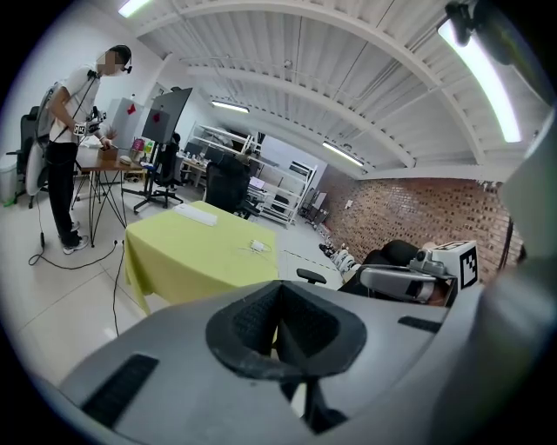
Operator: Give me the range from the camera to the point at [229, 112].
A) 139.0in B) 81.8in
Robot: A
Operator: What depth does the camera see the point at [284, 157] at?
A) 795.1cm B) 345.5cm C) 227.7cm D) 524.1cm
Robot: D
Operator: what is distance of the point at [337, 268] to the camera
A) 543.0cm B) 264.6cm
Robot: B
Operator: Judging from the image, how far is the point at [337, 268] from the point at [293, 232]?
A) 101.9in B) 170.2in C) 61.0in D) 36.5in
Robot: C
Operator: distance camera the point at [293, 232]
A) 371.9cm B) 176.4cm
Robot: A
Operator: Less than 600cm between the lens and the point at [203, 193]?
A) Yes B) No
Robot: A
